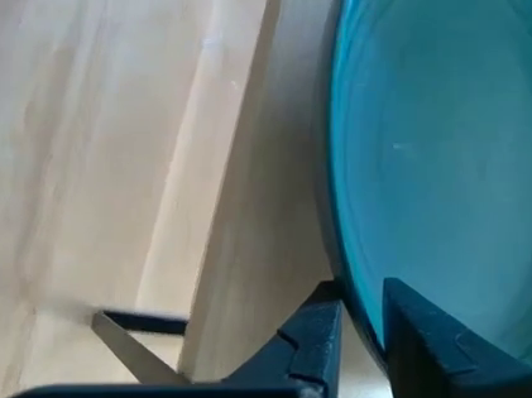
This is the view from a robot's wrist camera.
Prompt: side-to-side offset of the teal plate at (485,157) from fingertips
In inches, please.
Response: To line the gripper up with the teal plate at (485,157), it needs to move 2.2 in right.

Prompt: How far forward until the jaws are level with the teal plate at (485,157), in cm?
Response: Only counting the approach direction, the teal plate at (485,157) is forward of the fingertip plane by 7.2 cm.

